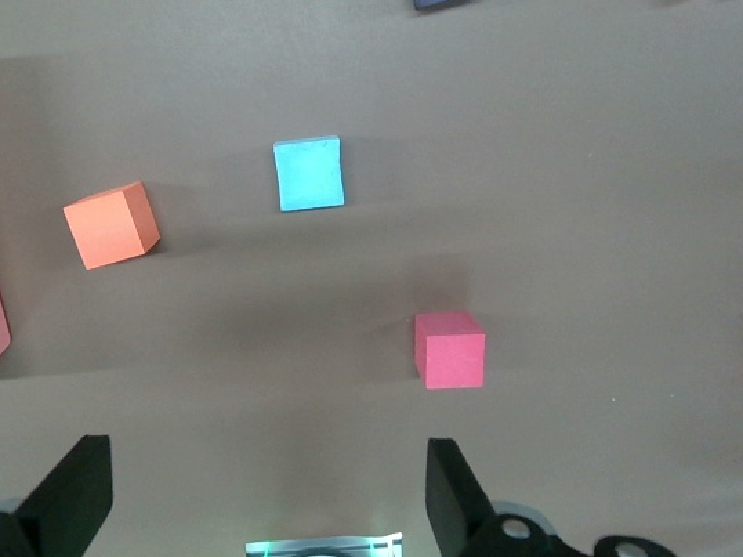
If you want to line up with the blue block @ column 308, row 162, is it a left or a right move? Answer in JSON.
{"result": "right"}
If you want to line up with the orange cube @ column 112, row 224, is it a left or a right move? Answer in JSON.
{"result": "left"}
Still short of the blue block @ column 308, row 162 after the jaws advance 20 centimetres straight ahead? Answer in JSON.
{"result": true}
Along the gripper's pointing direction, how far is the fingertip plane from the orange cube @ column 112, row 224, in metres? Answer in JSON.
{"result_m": 0.334}
